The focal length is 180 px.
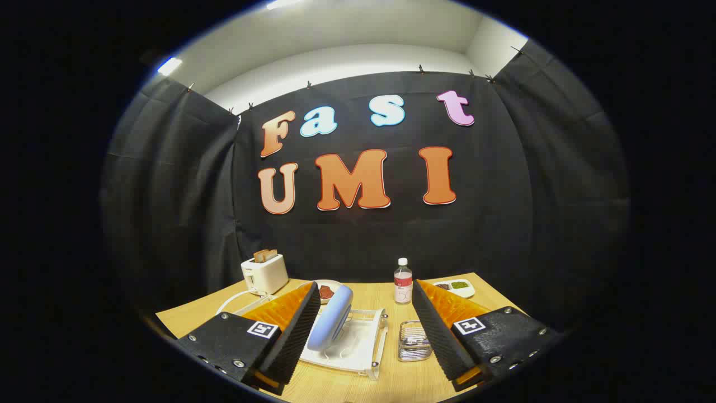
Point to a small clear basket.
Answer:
(414, 340)

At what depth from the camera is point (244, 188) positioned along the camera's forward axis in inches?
38.12

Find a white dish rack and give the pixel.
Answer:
(362, 347)

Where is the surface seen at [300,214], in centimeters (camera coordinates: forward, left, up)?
(88.4, 31.8, -2.8)

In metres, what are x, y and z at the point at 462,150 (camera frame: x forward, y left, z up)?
(0.725, -0.459, 0.315)

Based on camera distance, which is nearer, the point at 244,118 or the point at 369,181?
the point at 369,181

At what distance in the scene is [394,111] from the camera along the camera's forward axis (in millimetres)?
793

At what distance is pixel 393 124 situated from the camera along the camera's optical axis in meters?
0.792

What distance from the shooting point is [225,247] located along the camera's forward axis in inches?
34.44

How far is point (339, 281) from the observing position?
838 millimetres

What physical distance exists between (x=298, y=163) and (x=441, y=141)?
72.5cm

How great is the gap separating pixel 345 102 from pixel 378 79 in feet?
0.899

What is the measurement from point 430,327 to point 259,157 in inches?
46.78

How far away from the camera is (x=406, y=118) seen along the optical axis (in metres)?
0.779

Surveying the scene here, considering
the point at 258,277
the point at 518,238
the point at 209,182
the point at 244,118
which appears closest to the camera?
the point at 258,277

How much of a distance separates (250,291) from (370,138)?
921mm

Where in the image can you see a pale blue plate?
[330, 318]

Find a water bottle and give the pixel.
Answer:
(402, 281)

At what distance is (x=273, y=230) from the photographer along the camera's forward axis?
0.922 m

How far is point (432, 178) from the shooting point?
2.483 feet

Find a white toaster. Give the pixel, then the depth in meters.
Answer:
(265,272), 0.589 meters

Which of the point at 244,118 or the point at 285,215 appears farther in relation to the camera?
the point at 244,118
